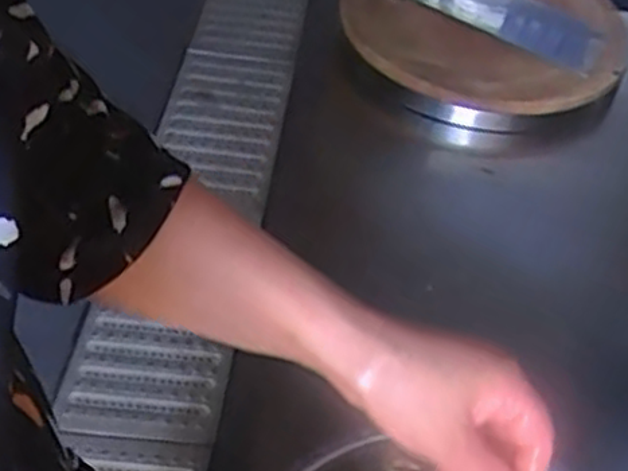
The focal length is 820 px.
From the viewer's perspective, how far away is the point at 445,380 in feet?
1.267

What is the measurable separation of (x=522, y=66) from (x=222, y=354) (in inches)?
35.13

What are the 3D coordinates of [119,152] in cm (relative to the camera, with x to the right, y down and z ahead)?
(-9.1, -3.9, 39.4)

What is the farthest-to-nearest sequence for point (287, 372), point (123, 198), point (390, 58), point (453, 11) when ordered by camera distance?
point (287, 372) → point (453, 11) → point (390, 58) → point (123, 198)

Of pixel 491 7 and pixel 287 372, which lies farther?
pixel 287 372

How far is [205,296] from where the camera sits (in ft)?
1.334

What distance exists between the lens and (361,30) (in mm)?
878

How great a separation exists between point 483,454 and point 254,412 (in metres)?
1.120

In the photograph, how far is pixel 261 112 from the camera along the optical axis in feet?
6.942

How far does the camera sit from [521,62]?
88.3 cm

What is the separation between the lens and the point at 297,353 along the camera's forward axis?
41.0 cm

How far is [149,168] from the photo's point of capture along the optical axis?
0.400 meters

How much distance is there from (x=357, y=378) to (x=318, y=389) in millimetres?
1051

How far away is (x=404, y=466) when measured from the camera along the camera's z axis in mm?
527

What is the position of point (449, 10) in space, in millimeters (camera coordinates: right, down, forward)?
(159, -263, 949)

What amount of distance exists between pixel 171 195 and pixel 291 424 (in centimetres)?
110.7

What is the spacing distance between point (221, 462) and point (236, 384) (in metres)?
0.148

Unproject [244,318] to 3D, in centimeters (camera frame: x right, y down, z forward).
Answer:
(-3.4, 4.1, 40.5)

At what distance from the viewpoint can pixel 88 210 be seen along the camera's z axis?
0.386 meters

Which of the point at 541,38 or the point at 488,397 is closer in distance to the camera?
the point at 488,397

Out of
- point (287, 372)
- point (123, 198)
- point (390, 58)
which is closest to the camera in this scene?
point (123, 198)

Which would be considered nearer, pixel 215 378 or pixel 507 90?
pixel 507 90

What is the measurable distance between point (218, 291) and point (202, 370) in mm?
1199
